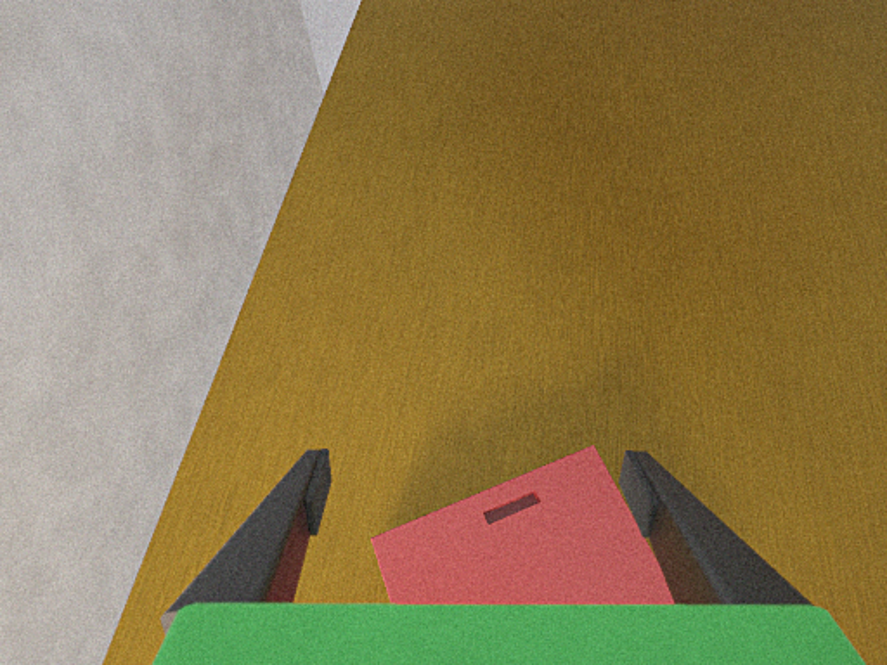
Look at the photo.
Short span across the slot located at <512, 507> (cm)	0.7cm
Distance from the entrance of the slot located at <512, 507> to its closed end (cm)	0.8cm
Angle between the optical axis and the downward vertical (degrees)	28 degrees
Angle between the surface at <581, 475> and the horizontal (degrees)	0 degrees
